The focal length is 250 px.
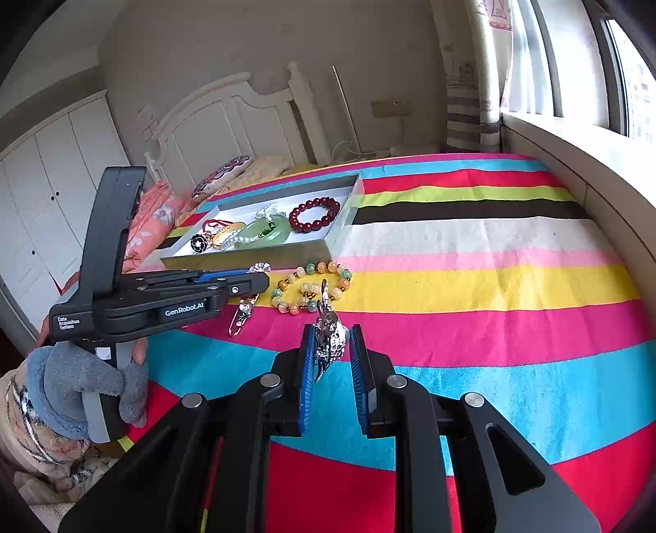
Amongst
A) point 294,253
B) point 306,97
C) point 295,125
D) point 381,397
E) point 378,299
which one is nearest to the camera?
point 381,397

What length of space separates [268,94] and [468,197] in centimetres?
124.9

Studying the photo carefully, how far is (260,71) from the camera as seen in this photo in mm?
977

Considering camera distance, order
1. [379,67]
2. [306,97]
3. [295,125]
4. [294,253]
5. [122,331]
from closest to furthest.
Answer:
[122,331] < [294,253] < [379,67] < [306,97] < [295,125]

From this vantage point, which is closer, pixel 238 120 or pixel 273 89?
pixel 273 89

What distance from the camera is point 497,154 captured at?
0.367m

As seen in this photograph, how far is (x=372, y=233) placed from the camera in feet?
0.878

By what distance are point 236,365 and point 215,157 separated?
158.6 cm

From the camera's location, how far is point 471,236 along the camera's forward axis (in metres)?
0.216

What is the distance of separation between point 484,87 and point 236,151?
1.337 m

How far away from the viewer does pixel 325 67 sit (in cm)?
90.0

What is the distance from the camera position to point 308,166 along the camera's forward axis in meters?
1.190

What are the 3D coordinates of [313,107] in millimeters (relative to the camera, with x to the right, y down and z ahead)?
(-78, -790, 1035)

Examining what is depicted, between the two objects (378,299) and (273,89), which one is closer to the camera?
(378,299)

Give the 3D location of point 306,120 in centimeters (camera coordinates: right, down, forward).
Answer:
(-11.3, -73.5, 107.5)

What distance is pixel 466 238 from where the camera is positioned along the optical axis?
0.215 m

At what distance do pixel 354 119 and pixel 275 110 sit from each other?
40.9 centimetres

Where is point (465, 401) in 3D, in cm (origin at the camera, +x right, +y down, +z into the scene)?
(4.1, 3.9, 6.0)

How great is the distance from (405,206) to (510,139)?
1.471 ft

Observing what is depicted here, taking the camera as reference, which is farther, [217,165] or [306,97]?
[217,165]

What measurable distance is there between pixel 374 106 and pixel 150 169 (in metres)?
1.848

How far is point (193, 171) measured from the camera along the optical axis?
1.513 meters

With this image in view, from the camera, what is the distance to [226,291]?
171mm
